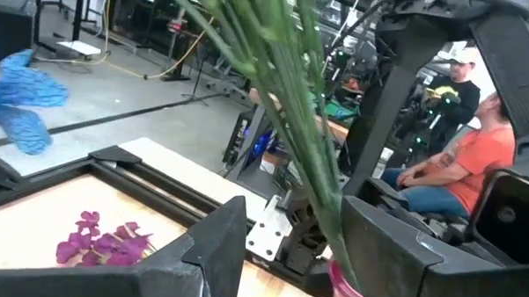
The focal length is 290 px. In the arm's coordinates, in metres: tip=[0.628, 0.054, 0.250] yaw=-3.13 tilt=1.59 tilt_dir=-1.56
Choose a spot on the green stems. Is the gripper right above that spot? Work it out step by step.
Green stems: pixel (313, 167)
Going straight down, the gripper lands at: (294, 210)
Error right in the picture: about -0.001 m
Error up in the picture: about -0.002 m
Picture right, in the arm's axes = (cos(yaw), sin(yaw)) = (cos(-3.13), sin(-3.13)) = (-1.000, -0.012)
Picture up, in the arm's axes = (-sin(yaw), cos(yaw)) = (0.012, -1.000)
Move = error right * picture right + error up * picture up = -0.001 * (-1.000, -0.012) + (-0.002) * (0.012, -1.000) = (0.001, 0.002) m
New position = tip + move = (0.628, 0.054) + (0.001, 0.002) = (0.629, 0.056) m
Length of the move = sqrt(0.001^2 + 0.002^2) = 0.002 m
Lined up (within 0.02 m)? 0.002 < 0.02, so yes
